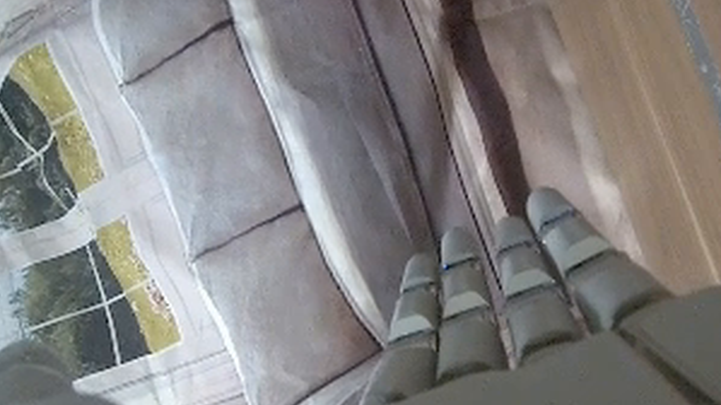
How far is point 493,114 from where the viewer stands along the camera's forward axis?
0.558 metres

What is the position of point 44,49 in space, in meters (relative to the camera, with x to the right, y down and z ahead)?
(-0.341, -0.151, 0.645)

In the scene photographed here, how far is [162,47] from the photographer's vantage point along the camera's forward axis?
600 mm

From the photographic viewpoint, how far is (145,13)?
606 millimetres

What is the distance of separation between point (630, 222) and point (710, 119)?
0.795ft

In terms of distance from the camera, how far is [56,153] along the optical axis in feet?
2.265

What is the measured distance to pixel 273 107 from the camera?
1.870ft

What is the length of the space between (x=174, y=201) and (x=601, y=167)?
454 mm

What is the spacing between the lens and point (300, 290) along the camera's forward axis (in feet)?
1.835

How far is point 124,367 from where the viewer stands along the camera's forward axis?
0.688 meters

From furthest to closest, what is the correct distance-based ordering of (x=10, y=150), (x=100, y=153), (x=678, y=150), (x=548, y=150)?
(x=10, y=150), (x=100, y=153), (x=548, y=150), (x=678, y=150)

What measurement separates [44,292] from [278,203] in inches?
14.34

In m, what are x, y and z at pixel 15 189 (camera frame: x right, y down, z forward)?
(-0.440, -0.012, 0.749)

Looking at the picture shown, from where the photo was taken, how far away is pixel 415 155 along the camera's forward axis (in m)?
0.561

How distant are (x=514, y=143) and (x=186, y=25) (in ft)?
1.168

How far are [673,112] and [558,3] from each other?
0.719 ft

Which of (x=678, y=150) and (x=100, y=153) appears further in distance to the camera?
(x=100, y=153)

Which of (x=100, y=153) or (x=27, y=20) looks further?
(x=27, y=20)

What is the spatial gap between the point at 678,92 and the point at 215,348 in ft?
1.650

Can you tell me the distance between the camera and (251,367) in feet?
1.898

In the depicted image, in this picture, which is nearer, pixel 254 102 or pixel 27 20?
pixel 254 102

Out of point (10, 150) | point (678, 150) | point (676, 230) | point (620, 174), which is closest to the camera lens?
point (678, 150)

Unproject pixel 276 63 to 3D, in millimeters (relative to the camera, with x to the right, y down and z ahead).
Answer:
(-81, -126, 568)
